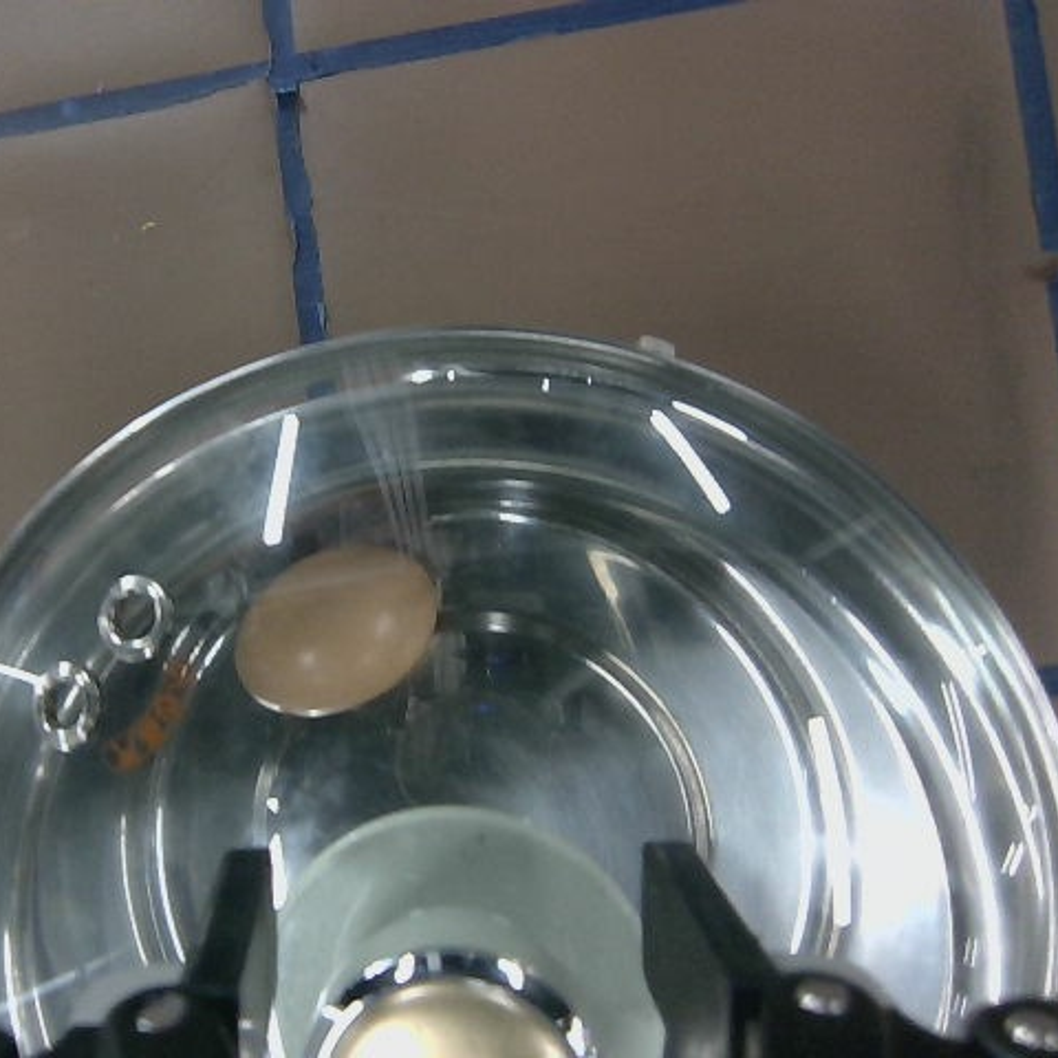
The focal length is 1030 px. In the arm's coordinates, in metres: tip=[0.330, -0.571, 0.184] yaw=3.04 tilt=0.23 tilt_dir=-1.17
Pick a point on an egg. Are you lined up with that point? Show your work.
Egg: pixel (338, 627)
Spot straight below the gripper: (463, 846)
Offset right in the picture ≈ -0.034 m
Offset up in the picture ≈ 0.042 m
Picture right, in the arm's axes = (cos(yaw), sin(yaw)) = (cos(3.04), sin(3.04)) = (-0.995, 0.101)
Picture up, in the arm's axes = (-sin(yaw), cos(yaw)) = (-0.101, -0.995)
Move = offset right · picture right + offset up · picture up = -0.034 · (-0.995, 0.101) + 0.042 · (-0.101, -0.995) = (0.030, -0.045) m
Goal = tip + move = (0.330, -0.571) + (0.030, -0.045) = (0.360, -0.616) m
Length of the move = √(0.030² + (-0.045)²) = 0.054 m
Lined up (within 0.02 m)? 0.054 ≥ 0.02, so no
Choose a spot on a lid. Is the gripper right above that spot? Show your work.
Lid: pixel (728, 618)
Spot straight below the gripper: (463, 846)
Offset right in the picture ≈ 0.065 m
Offset up in the picture ≈ 0.042 m
Picture right, in the arm's axes = (cos(yaw), sin(yaw)) = (cos(3.04), sin(3.04)) = (-0.995, 0.101)
Picture up, in the arm's axes = (-sin(yaw), cos(yaw)) = (-0.101, -0.995)
Move = offset right · picture right + offset up · picture up = 0.065 · (-0.995, 0.101) + 0.042 · (-0.101, -0.995) = (-0.069, -0.035) m
Goal = tip + move = (0.330, -0.571) + (-0.069, -0.035) = (0.261, -0.606) m
Length of the move = √((-0.069)² + (-0.035)²) = 0.077 m
Lined up (within 0.02 m)? 0.077 ≥ 0.02, so no
